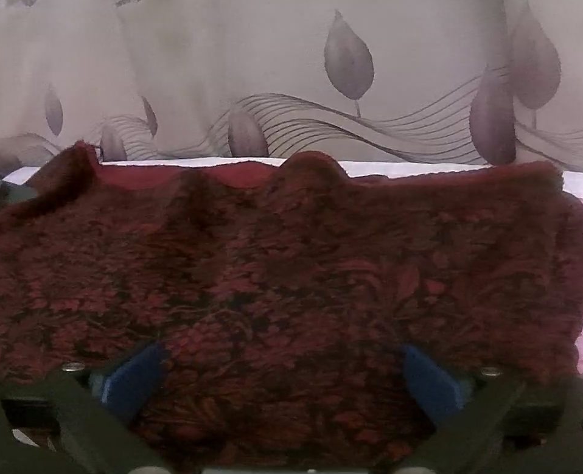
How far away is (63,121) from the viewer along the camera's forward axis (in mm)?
653

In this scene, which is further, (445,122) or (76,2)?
(76,2)

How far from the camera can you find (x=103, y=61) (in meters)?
0.56

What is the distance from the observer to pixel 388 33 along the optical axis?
0.40m

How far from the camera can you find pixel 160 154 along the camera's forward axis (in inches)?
22.78

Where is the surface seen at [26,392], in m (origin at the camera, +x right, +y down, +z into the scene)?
(-0.051, 0.030, 0.072)

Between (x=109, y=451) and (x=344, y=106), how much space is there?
44.6 cm

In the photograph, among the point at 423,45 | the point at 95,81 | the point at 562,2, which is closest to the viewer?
the point at 562,2

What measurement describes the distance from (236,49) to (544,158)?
1.138 feet

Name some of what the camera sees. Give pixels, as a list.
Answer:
- dark red patterned garment (265, 260)

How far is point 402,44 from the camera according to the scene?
0.40 m

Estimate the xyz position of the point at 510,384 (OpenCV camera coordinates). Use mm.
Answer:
(44, 30, 79)

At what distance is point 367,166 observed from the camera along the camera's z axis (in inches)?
17.54

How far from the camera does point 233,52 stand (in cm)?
47.9

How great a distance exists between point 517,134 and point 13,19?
0.75 meters

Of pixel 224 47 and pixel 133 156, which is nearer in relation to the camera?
pixel 224 47

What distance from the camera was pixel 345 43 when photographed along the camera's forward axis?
42.8 cm

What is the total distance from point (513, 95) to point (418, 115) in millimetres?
103
